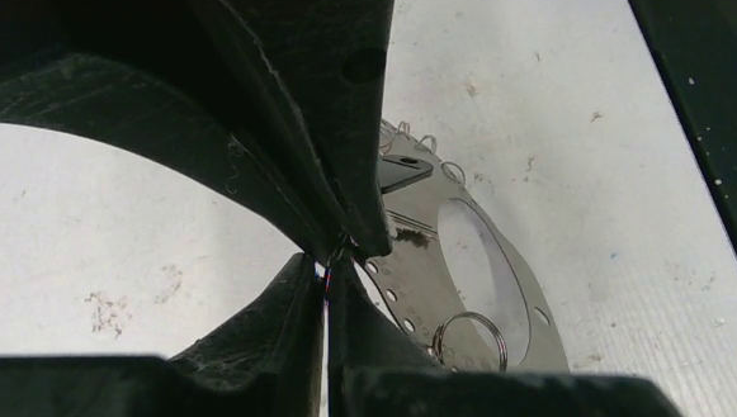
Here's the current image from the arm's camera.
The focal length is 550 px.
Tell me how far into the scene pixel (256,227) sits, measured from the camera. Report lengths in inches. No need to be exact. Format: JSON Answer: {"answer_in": 13}
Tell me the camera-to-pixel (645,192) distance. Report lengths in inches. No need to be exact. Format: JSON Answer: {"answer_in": 11}
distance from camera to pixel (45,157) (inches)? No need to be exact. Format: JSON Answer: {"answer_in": 16}
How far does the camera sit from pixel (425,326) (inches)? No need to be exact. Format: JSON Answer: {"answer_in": 6}
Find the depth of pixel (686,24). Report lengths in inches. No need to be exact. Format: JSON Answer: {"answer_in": 12}
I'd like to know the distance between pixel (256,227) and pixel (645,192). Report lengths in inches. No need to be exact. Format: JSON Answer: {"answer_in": 8}
